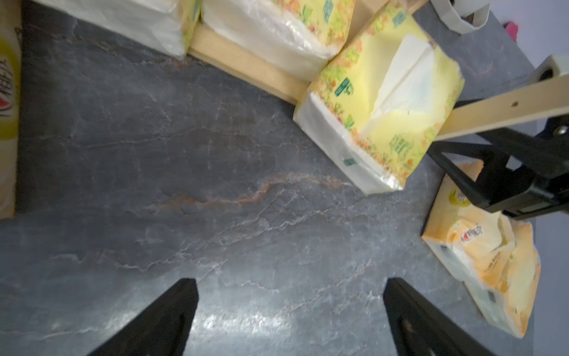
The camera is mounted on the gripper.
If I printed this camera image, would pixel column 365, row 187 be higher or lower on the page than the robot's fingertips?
Higher
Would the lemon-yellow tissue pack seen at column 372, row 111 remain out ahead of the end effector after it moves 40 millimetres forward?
Yes
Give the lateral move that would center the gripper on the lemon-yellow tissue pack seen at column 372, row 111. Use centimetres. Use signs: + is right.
6.3
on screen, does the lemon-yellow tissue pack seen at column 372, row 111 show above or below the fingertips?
Above
